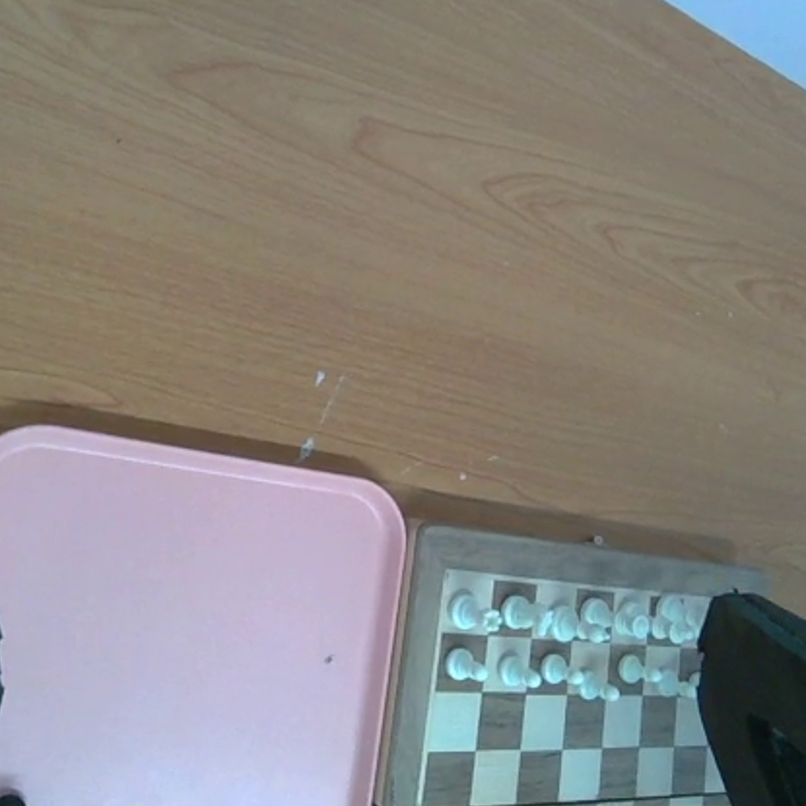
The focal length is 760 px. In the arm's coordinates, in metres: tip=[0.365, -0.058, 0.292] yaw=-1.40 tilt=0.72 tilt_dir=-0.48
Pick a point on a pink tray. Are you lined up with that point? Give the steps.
Pink tray: pixel (199, 604)
Spot straight below the gripper: (57, 510)
Error right in the image ≈ 0.066 m
Error up in the image ≈ -0.047 m
Image right, in the arm's axes = (cos(yaw), sin(yaw)) = (cos(-1.40), sin(-1.40)) = (0.170, -0.985)
Image up, in the arm's axes = (-sin(yaw), cos(yaw)) = (0.985, 0.170)
Move = error right · image right + error up · image up = 0.066 · (0.170, -0.985) + (-0.047) · (0.985, 0.170) = (-0.035, -0.073) m
New position = tip + move = (0.365, -0.058) + (-0.035, -0.073) = (0.330, -0.131) m
Length of the move = √((-0.035)² + (-0.073)²) = 0.081 m
Lined up (within 0.02 m)? 0.081 ≥ 0.02, so no
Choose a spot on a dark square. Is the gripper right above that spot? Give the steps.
Dark square: pixel (500, 731)
Spot straight below the gripper: (57, 510)
Error right in the image ≈ 0.228 m
Error up in the image ≈ -0.124 m
Image right, in the arm's axes = (cos(yaw), sin(yaw)) = (cos(-1.40), sin(-1.40)) = (0.170, -0.985)
Image up, in the arm's axes = (-sin(yaw), cos(yaw)) = (0.985, 0.170)
Move = error right · image right + error up · image up = 0.228 · (0.170, -0.985) + (-0.124) · (0.985, 0.170) = (-0.083, -0.246) m
New position = tip + move = (0.365, -0.058) + (-0.083, -0.246) = (0.282, -0.304) m
Length of the move = √((-0.083)² + (-0.246)²) = 0.260 m
Lined up (within 0.02 m)? 0.260 ≥ 0.02, so no
